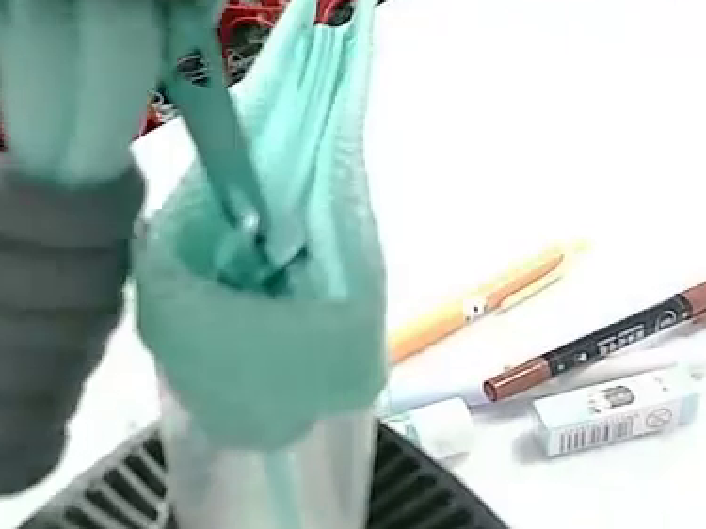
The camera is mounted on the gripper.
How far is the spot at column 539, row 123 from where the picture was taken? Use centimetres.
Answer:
About 48 cm
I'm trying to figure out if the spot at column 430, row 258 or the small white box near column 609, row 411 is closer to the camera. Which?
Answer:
The small white box near column 609, row 411
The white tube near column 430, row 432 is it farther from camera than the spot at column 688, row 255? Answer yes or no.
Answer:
No
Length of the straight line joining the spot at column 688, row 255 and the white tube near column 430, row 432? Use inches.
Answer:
About 6 in
